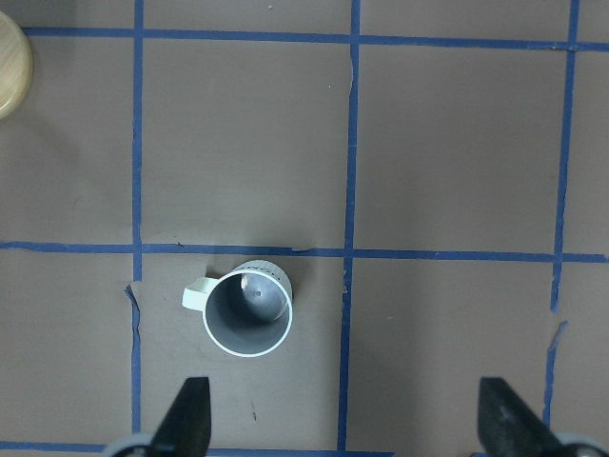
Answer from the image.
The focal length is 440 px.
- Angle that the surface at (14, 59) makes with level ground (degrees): 6°
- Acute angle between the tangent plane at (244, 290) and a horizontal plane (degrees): 2°
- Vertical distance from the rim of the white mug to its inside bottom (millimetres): 90mm
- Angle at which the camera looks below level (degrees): 87°
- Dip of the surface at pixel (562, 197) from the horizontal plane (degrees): 0°
